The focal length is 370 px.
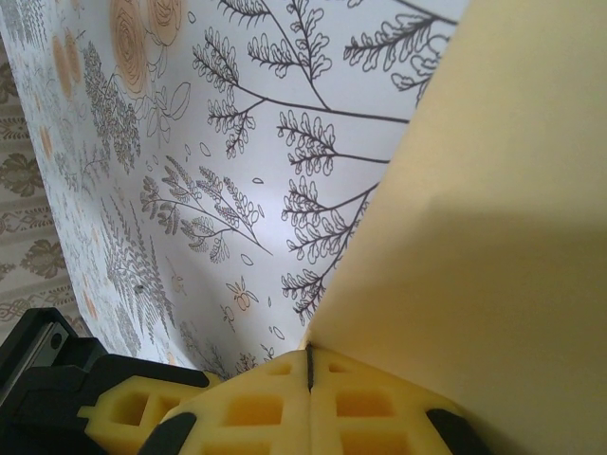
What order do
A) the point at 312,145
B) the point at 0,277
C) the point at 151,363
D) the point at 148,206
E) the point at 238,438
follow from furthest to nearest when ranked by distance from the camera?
the point at 0,277 > the point at 148,206 > the point at 151,363 > the point at 312,145 > the point at 238,438

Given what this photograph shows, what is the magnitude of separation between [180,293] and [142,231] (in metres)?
0.047

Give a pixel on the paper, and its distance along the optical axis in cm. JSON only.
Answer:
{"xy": [474, 218], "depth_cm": 5.4}

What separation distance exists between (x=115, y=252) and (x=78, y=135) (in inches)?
3.50

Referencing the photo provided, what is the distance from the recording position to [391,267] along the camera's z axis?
0.068m

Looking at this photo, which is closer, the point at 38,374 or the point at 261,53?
the point at 261,53

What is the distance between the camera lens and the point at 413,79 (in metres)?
0.057

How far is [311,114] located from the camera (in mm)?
76

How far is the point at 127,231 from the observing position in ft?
0.722

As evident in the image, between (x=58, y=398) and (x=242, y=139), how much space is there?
10.0 cm

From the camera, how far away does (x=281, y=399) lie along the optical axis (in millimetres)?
68

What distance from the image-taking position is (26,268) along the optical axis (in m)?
0.605

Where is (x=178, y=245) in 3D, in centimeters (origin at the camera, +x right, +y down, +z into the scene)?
(-5.4, 0.8, 15.7)

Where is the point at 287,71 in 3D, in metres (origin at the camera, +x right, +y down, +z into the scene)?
(-0.004, -0.033, 0.078)

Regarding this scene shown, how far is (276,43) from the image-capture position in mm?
79

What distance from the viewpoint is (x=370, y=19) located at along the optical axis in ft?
0.197

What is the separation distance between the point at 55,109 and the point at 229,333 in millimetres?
289

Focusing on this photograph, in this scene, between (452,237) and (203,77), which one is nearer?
(452,237)
